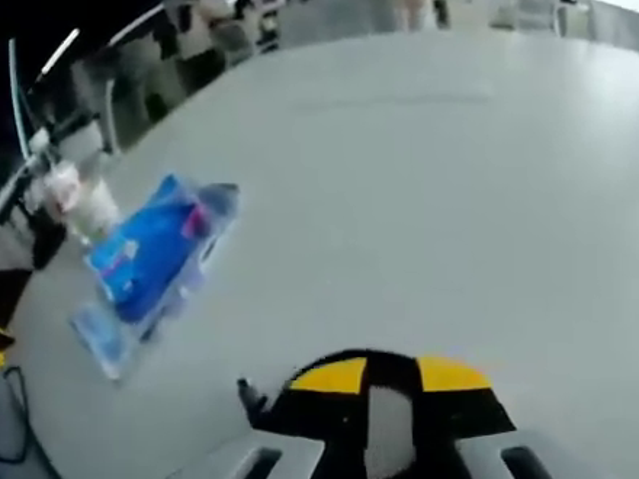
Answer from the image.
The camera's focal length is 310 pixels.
**Question:** From where this photo was taken, how far away is the packets near (156, 256)? Tell me briefly.
**Answer:** 26.5 cm, roughly.

**Question:** Work out how far point (375, 286) is from the camera's viewpoint. Tell me briefly.
**Answer:** 19.7 cm from the camera.

**Question:** Between point (173, 156) and point (533, 6), how much farther out is the latter? Tell me briefly.
**Answer:** Something like 126.2 cm.

**Question:** Point (599, 373): less than 5 cm from camera? (Y/N)
**Answer:** N.

**Question:** Looking at this photo, would you say point (519, 241) is nearer to the camera than point (604, 79)? (Y/N)
**Answer:** Y.

